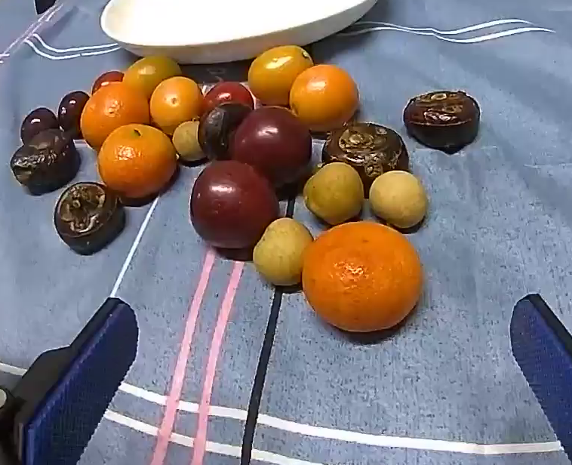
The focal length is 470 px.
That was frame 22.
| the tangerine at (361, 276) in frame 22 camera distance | 155 mm |
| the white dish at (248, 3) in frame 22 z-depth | 386 mm |
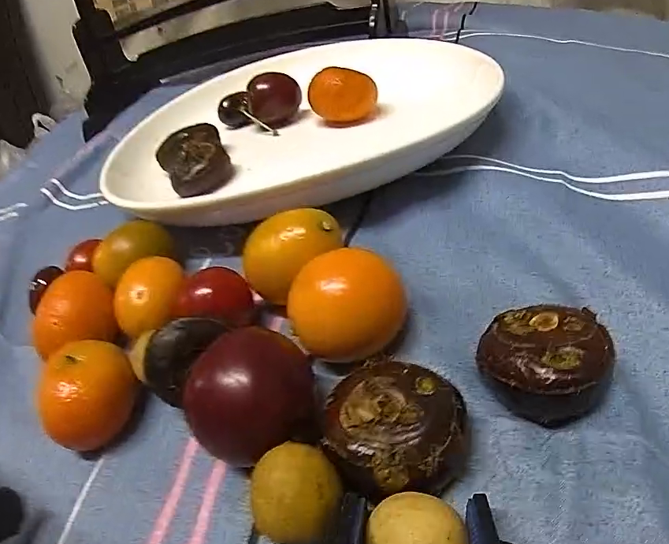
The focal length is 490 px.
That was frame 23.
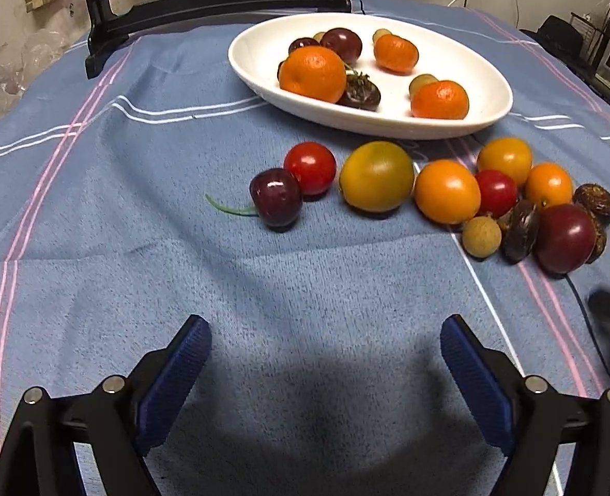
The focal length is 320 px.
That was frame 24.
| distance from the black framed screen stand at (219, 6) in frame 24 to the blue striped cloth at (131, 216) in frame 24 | 348 mm |
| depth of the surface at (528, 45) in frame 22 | 280 mm |
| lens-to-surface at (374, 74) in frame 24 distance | 258 mm |
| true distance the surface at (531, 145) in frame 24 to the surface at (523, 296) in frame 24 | 164 mm |
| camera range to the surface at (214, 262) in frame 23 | 228 mm |
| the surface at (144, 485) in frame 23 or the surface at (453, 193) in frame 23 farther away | the surface at (453, 193) in frame 23 |
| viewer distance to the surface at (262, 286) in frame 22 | 195 mm |
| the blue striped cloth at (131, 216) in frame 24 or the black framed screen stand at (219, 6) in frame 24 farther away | the black framed screen stand |
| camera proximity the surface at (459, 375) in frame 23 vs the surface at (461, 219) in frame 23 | the surface at (459, 375) in frame 23 |
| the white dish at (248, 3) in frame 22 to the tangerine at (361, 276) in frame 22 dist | 327 mm |
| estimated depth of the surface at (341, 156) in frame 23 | 271 mm |
